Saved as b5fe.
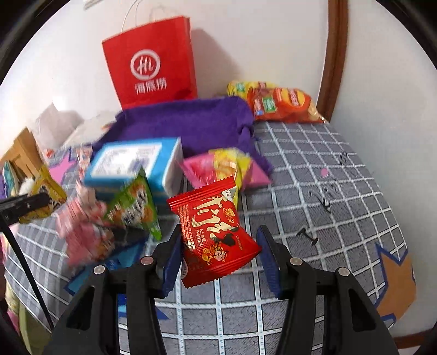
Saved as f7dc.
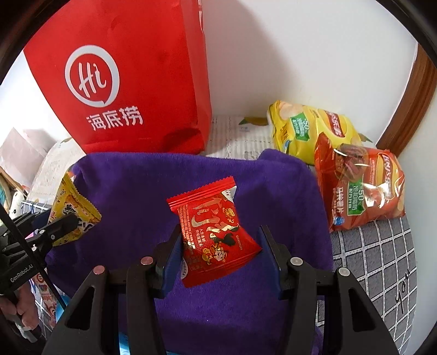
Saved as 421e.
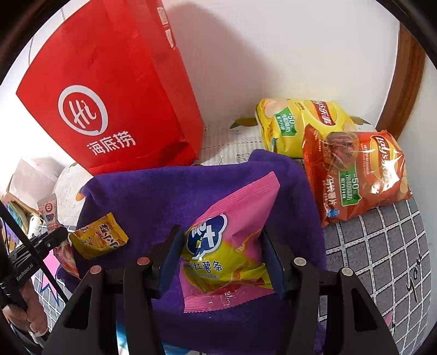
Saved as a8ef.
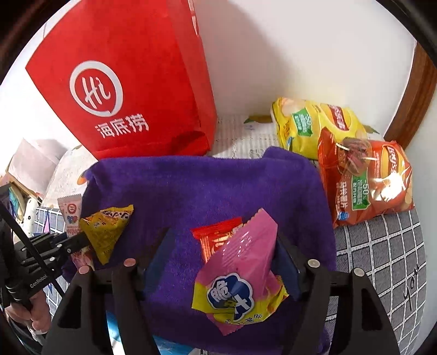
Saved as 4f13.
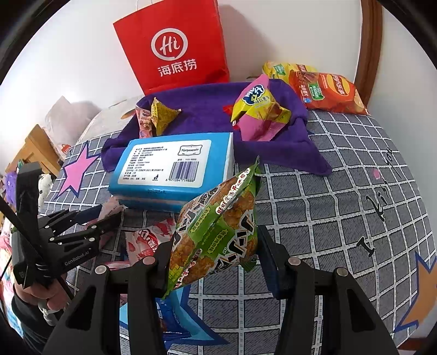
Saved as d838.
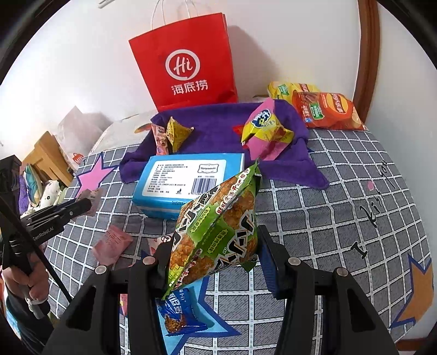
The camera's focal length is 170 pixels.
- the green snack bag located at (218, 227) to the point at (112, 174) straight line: 38 centimeters
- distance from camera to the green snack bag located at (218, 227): 7 centimeters
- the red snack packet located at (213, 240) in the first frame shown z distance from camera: 10 centimeters
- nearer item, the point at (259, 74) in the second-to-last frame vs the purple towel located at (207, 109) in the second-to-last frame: The purple towel located at (207, 109) in the second-to-last frame
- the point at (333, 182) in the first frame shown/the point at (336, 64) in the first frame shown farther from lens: The point at (336, 64) in the first frame shown
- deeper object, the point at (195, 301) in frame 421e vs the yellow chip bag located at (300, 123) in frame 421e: The yellow chip bag located at (300, 123) in frame 421e
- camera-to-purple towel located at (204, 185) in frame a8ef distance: 21 centimeters
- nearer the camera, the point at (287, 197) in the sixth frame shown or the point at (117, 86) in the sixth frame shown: The point at (287, 197) in the sixth frame shown
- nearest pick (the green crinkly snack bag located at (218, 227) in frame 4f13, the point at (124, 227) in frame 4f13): The green crinkly snack bag located at (218, 227) in frame 4f13
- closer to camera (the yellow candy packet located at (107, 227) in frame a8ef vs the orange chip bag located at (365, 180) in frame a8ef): The orange chip bag
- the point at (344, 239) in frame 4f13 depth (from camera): 16 centimeters
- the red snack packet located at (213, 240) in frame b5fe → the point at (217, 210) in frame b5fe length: 2 centimeters
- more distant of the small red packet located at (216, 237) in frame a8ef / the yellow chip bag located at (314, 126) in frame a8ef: The yellow chip bag
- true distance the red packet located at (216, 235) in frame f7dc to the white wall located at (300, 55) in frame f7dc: 29 centimeters
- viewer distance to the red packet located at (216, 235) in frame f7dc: 10 centimeters
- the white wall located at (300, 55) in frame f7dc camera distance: 19 centimeters
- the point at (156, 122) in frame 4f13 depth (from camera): 28 centimeters
